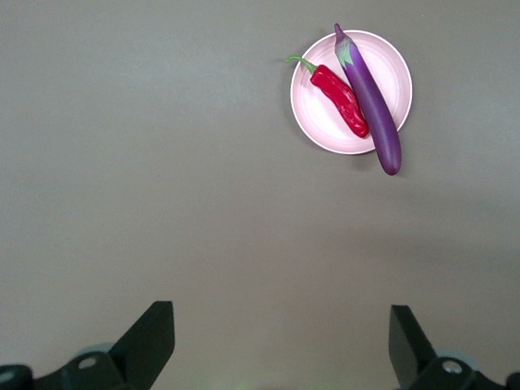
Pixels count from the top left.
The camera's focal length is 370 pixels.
Wider than 60 mm? I mean the purple eggplant at (374, 108).
no
I need the length of the purple eggplant at (374, 108). I need it in millimetres. A rough figure will do.
248 mm
From the camera, how far is the pink plate at (317, 116) (millimetres)? A rough figure will do.
626 mm
